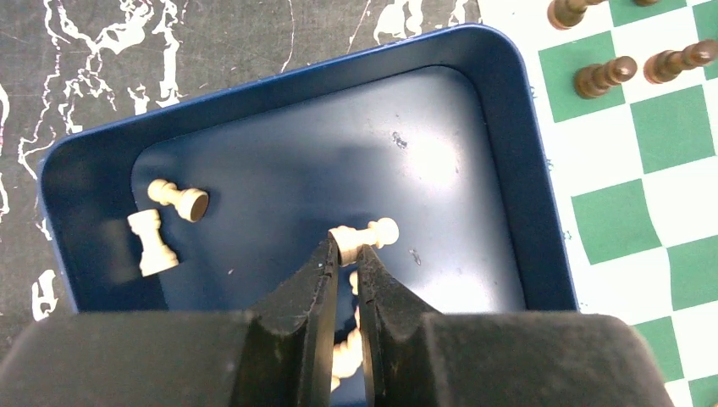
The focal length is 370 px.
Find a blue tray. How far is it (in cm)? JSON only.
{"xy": [389, 131], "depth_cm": 18.3}
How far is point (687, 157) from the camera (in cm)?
17.9
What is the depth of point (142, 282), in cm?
18.0
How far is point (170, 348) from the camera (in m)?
0.03
